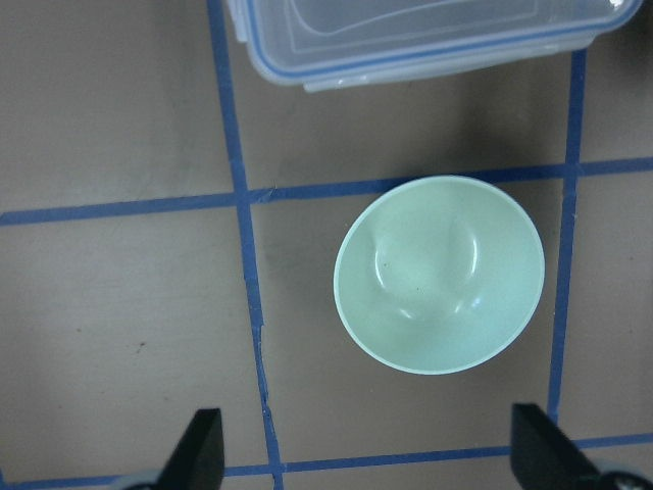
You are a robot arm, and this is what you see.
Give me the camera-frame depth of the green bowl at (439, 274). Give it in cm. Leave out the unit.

35.8

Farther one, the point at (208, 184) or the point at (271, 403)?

point at (271, 403)

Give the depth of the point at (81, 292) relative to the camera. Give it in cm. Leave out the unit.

36.2

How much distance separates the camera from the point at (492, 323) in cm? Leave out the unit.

33.4

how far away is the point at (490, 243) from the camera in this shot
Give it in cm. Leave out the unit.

33.4

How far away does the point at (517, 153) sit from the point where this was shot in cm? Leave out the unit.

33.5

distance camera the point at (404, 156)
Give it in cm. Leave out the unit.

33.5

